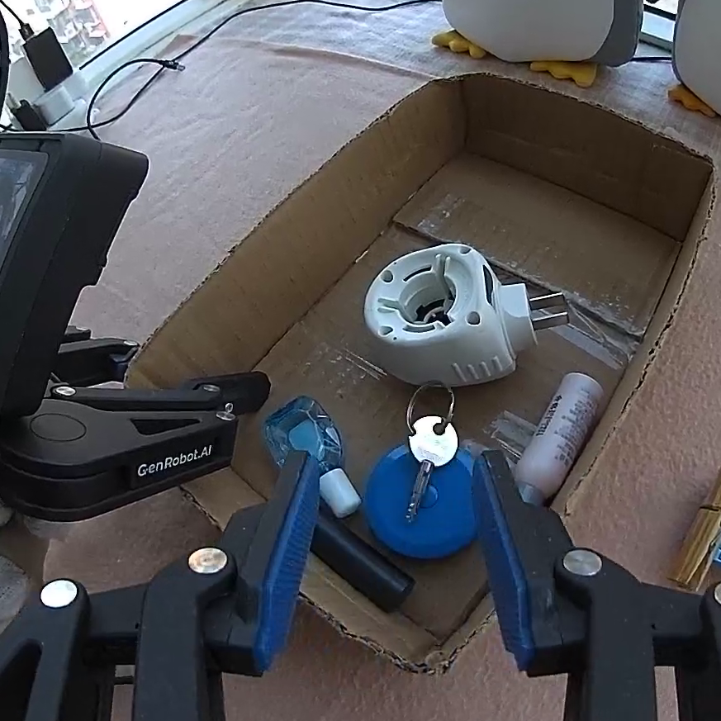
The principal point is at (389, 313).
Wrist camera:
Input: Report x, y, z in inches for the wooden clip, relative to the camera, with axes x right, y down, z forward.
Output: (4.8, 3.6, 6.6)
Input: Using a camera-centered coordinate system with x right, y down, z forward, where is the white charger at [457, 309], in inches?
Output: (1.0, -0.4, 7.9)
